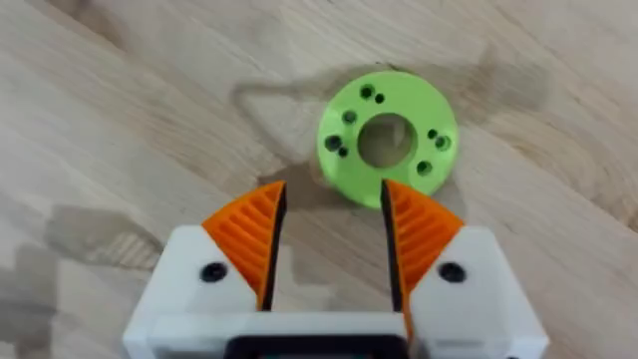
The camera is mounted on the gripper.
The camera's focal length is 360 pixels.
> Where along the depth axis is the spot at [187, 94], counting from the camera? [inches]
roughly 10.0in
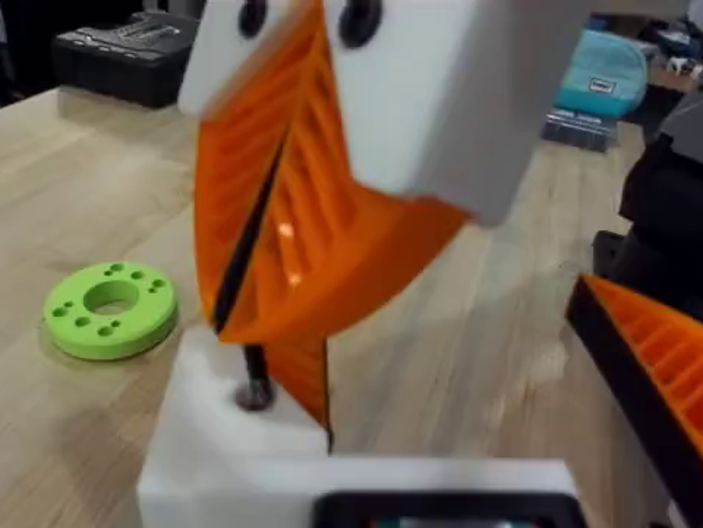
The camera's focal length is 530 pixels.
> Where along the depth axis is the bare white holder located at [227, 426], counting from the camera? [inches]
roughly 4.0in
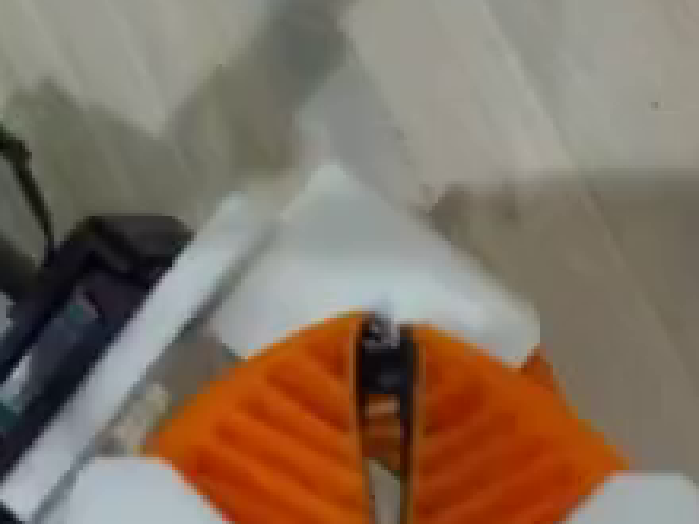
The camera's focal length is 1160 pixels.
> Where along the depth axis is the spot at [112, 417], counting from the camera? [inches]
roughly 8.2in
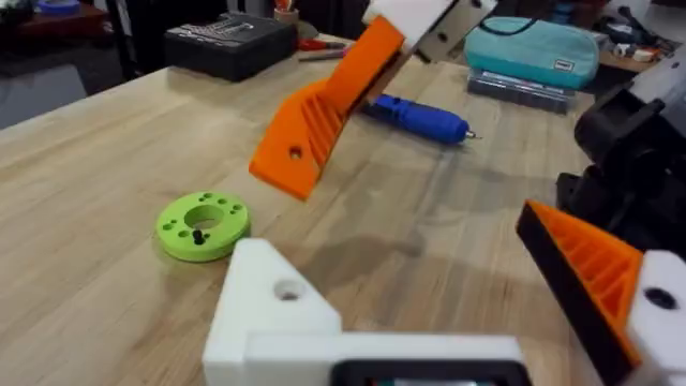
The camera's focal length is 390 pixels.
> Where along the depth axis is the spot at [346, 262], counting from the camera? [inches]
roughly 15.2in
